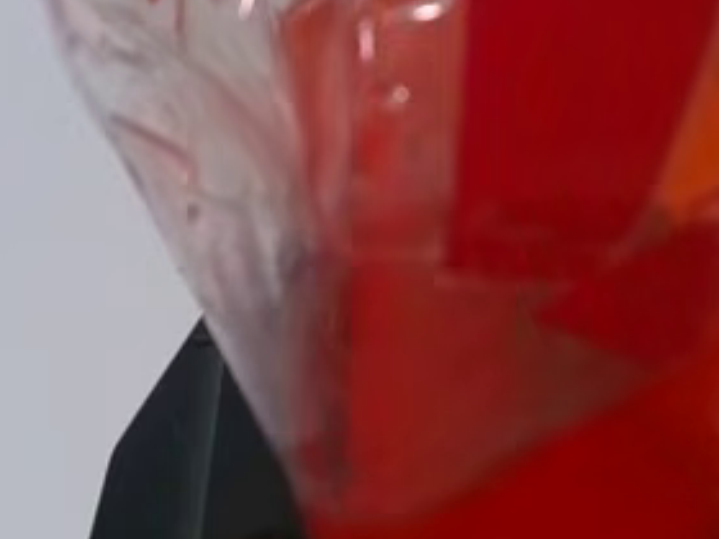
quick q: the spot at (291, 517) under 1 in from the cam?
no

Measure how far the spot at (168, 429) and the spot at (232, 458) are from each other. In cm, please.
about 0.6 cm

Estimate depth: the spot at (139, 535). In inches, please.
about 2.5 in

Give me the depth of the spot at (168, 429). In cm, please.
about 7.1 cm

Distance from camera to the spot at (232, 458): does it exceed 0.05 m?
yes

